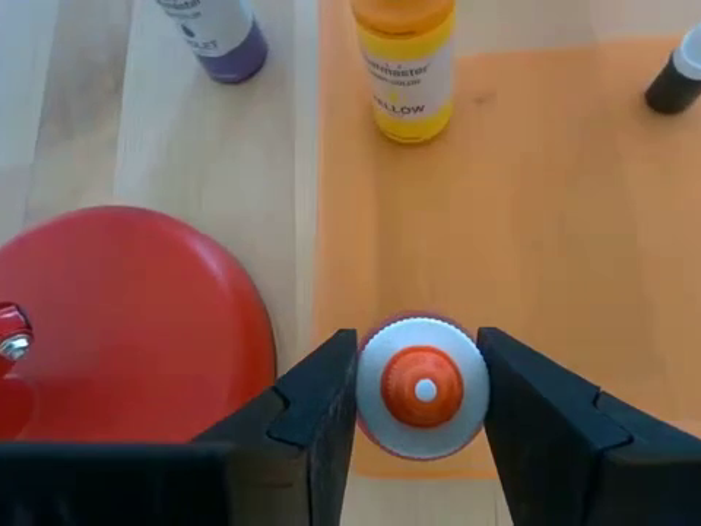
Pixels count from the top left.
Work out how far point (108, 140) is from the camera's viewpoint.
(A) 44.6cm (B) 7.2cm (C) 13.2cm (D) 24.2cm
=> D
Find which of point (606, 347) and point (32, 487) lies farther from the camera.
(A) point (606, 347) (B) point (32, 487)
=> A
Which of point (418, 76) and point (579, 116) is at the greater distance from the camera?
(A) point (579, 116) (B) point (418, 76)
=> A
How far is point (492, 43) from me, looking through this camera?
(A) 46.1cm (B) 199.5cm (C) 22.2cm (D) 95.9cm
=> C
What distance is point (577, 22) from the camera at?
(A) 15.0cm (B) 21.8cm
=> B
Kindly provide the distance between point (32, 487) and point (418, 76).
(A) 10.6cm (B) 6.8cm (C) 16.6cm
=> C
